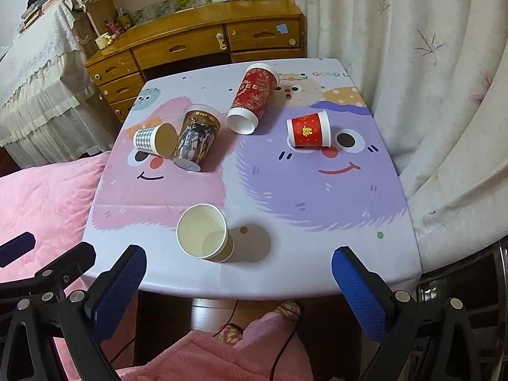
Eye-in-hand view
- Does the printed cup at (261, 81) fit in 50 millimetres of space side to side? Answer yes or no.
- No.
- which is deeper the printed cup at (261, 81) or the red cup at (307, 131)
- The printed cup.
